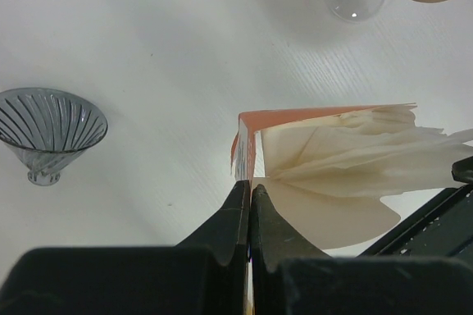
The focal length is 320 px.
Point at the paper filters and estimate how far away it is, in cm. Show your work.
Location: (350, 163)
Edge pixels: (371, 109), (392, 226)
Span in pixels = √((392 − 371)² + (226 − 109)²) = 119 px
True span ≈ 6.1 cm
Depth = focal length × true span / span in pixels = 320 × 6.1 / 119 = 16.4 cm
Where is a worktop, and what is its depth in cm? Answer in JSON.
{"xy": [146, 28], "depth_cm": 36.7}
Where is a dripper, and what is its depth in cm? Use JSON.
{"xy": [46, 128], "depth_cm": 35.8}
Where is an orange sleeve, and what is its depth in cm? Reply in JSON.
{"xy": [309, 115], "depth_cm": 16.4}
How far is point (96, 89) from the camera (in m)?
0.37
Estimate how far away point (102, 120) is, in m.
0.36
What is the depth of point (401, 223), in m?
0.44
